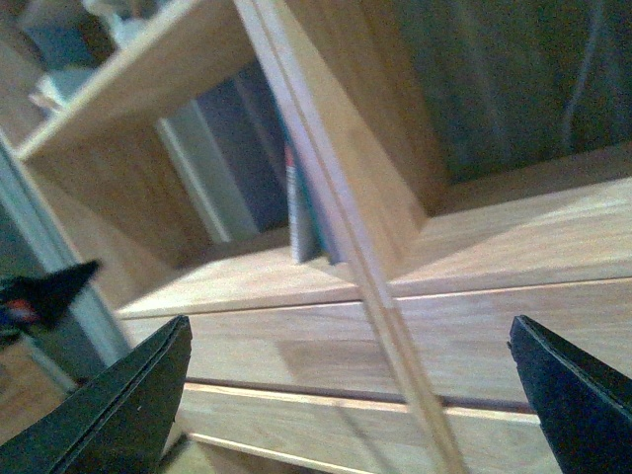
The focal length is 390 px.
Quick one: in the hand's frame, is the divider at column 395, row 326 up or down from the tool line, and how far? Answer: 21.6 centimetres down
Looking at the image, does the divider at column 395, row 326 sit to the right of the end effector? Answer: yep
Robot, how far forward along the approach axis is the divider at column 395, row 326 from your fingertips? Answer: 24.0 centimetres
